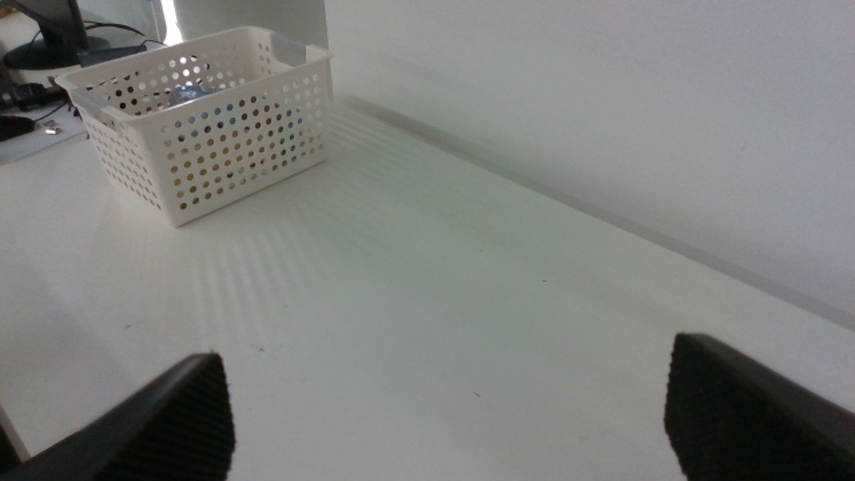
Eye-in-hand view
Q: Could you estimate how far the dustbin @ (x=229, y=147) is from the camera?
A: Somewhere near 0.711 metres.
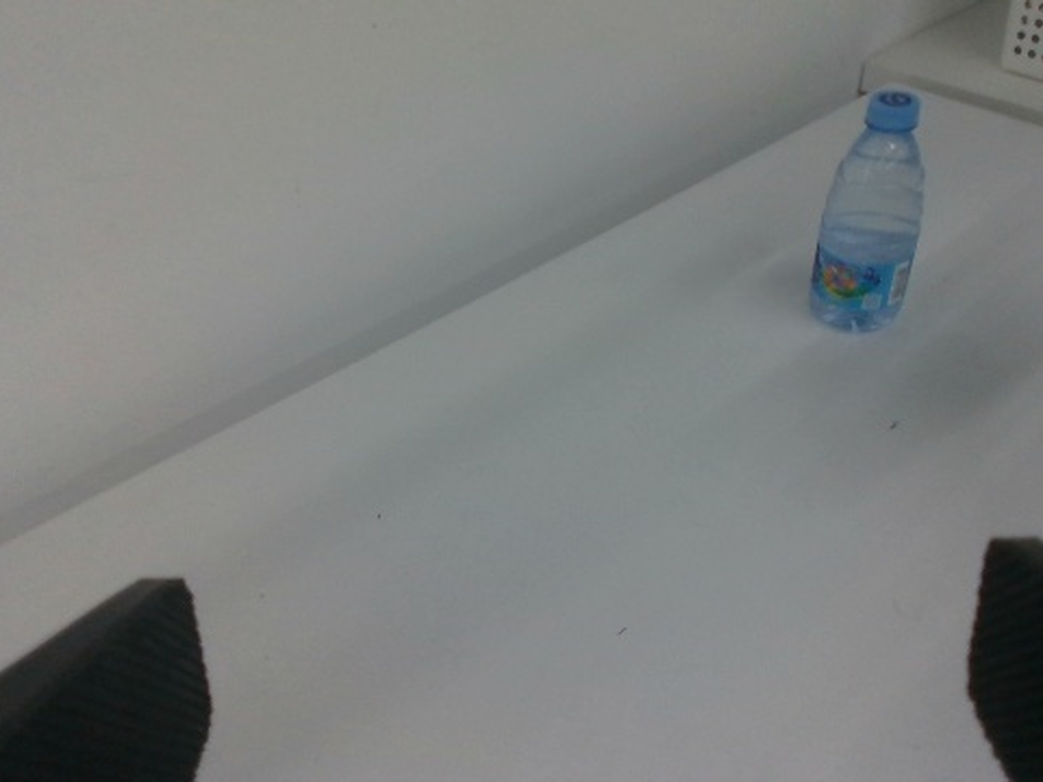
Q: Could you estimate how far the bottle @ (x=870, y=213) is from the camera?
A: Somewhere near 0.648 metres.
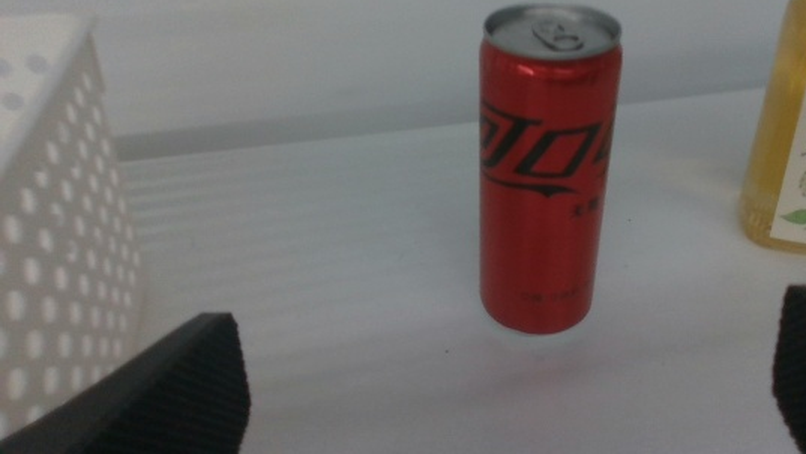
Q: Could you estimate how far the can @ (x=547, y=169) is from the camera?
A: Somewhere near 0.270 metres.
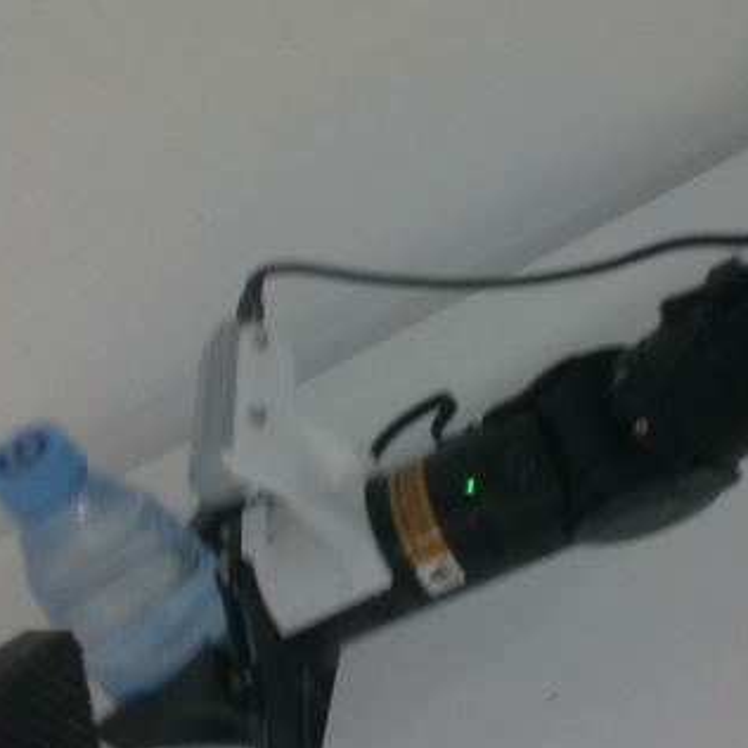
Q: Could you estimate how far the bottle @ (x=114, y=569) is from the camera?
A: Somewhere near 0.373 metres.
